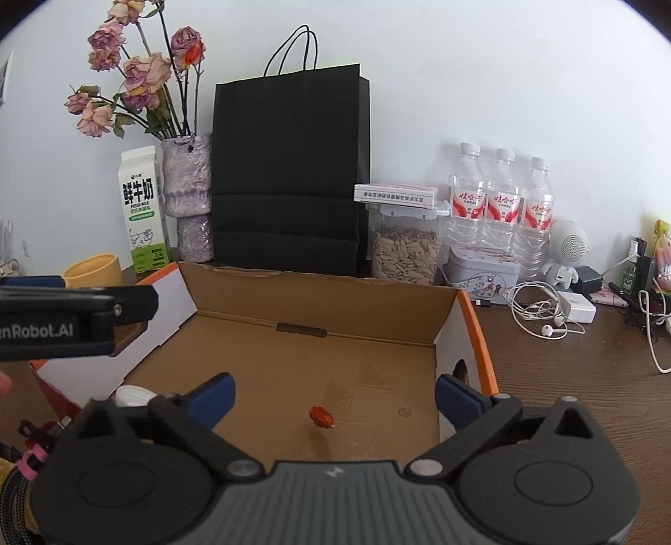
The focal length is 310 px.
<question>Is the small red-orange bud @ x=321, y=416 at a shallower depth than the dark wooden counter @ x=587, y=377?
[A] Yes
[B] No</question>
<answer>[A]</answer>
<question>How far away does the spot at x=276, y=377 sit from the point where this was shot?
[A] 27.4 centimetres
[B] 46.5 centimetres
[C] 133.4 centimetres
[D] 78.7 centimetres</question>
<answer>[A]</answer>
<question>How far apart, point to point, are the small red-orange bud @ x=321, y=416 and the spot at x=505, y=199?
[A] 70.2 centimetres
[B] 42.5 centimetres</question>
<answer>[B]</answer>
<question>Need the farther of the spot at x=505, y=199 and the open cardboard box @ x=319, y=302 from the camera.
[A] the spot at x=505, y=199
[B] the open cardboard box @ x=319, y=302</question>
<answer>[A]</answer>
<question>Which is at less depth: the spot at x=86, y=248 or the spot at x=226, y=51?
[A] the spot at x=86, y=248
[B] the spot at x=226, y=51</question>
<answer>[B]</answer>
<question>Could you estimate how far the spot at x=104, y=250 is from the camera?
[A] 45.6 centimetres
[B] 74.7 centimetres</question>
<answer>[B]</answer>
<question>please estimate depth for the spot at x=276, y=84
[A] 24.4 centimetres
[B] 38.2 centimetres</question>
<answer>[B]</answer>
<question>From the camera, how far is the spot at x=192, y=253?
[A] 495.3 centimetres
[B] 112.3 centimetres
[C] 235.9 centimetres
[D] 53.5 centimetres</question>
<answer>[D]</answer>
